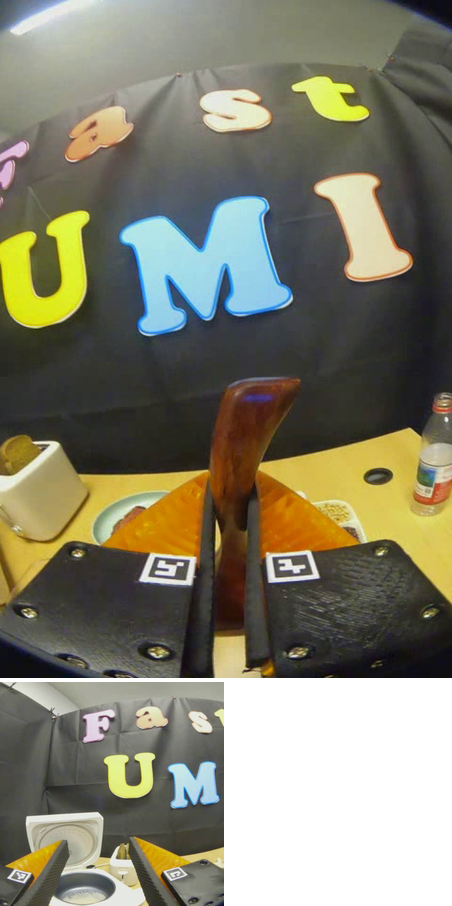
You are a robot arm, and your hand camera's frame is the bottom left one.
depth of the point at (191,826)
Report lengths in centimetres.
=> Approx. 73.1 centimetres.
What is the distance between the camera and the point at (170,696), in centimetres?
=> Approx. 77.6 centimetres.
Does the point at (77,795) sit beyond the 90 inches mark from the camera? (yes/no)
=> No.
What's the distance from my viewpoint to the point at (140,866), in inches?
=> Approx. 4.0 inches.
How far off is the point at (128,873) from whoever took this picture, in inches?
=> Approx. 19.5 inches.
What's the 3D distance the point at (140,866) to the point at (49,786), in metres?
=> Approx. 1.105 metres.
